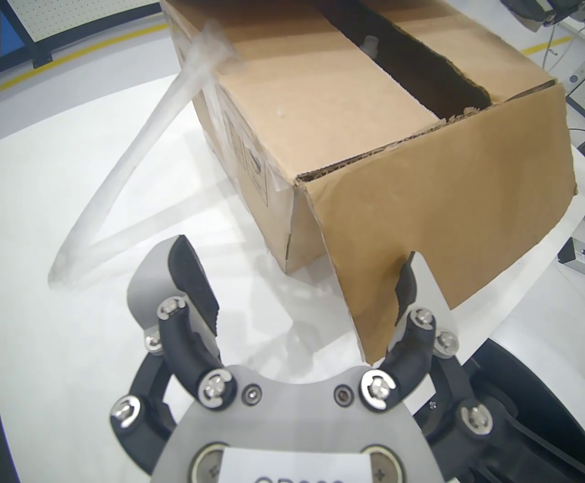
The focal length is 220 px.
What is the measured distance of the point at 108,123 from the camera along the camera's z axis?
0.316m

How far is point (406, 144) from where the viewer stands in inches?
4.40

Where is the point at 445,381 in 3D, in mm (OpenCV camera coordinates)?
(52, 49, 73)

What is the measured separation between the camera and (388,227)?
122 mm

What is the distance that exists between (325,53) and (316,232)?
13.0 centimetres

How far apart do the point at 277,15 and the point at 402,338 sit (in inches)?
9.64

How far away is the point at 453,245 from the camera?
0.149 meters

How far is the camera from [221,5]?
0.166 meters

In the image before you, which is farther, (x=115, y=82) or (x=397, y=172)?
(x=115, y=82)

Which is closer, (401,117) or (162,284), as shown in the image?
(162,284)

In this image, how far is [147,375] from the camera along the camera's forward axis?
7.3 cm

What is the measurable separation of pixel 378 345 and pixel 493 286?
22.3 centimetres

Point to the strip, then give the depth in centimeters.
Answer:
[131,170], 16.4 centimeters

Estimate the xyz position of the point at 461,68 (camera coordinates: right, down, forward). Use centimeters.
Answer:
(13.8, -14.5, 16.7)

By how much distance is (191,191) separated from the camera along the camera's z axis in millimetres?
281

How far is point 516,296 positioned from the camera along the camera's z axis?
262 mm

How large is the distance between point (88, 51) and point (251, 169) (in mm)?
2269

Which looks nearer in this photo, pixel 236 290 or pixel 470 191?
pixel 470 191
